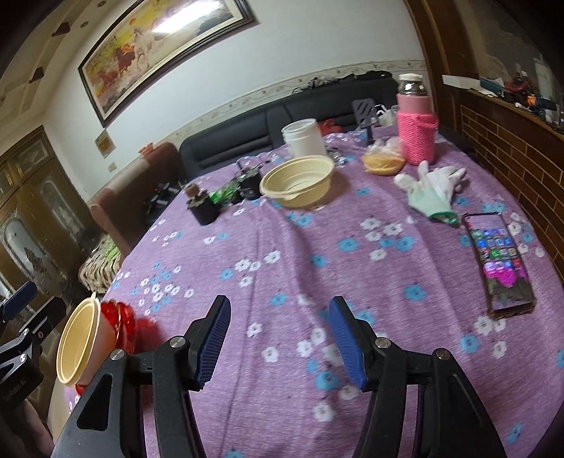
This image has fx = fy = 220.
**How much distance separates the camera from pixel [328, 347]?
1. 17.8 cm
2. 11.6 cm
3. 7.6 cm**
1.

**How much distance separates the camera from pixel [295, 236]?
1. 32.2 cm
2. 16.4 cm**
1.

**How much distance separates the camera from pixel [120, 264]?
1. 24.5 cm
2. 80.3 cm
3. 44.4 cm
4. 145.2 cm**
4.

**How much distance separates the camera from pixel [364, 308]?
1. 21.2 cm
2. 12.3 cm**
1.

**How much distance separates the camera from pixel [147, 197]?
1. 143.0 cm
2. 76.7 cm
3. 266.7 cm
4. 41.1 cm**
1.

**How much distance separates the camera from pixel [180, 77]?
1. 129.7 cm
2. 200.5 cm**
1.

